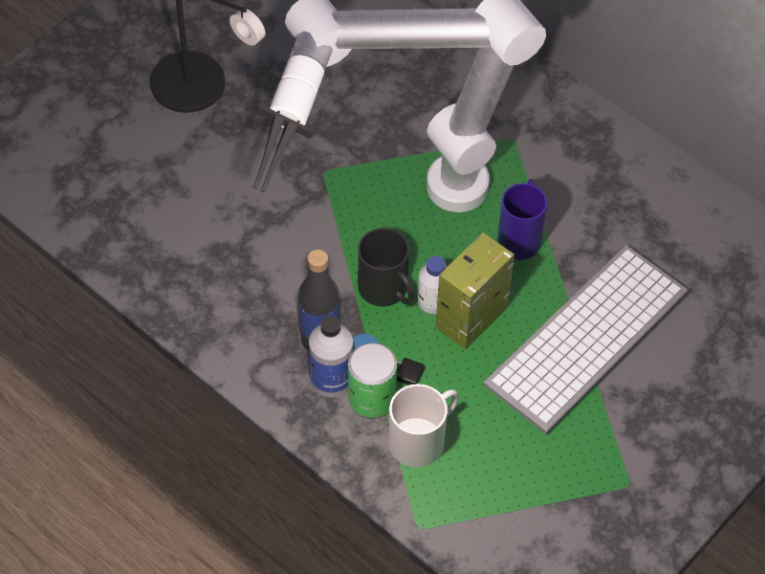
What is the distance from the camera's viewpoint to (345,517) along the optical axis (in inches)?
152.09

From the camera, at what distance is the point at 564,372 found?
9.869ft

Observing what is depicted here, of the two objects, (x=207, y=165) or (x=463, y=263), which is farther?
(x=207, y=165)

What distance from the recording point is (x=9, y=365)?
4044mm

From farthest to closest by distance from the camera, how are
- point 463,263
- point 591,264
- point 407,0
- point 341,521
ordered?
point 341,521, point 407,0, point 591,264, point 463,263

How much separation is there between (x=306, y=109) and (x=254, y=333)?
377 millimetres

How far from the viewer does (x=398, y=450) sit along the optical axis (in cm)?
290.5

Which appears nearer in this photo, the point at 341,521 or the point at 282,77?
the point at 282,77

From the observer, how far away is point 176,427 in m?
3.970

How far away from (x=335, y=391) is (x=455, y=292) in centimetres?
24.6

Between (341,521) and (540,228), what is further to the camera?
(341,521)

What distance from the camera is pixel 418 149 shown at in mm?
3261

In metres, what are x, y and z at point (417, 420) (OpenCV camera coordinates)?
(0.054, 0.207, 2.969)

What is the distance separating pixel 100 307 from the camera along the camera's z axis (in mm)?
4127

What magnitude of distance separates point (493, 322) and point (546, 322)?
0.277 feet

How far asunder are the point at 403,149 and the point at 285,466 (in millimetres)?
926

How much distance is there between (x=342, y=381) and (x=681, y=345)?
549mm

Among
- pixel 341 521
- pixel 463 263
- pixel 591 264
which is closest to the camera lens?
pixel 463 263

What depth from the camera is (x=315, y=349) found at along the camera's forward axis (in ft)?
9.523

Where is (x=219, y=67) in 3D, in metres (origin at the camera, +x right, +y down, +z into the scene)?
(-0.284, -0.383, 3.335)

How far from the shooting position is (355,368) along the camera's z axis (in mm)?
2895

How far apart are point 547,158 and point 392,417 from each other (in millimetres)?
633

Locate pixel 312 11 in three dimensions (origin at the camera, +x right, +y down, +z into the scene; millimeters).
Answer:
(-110, -431, 2987)
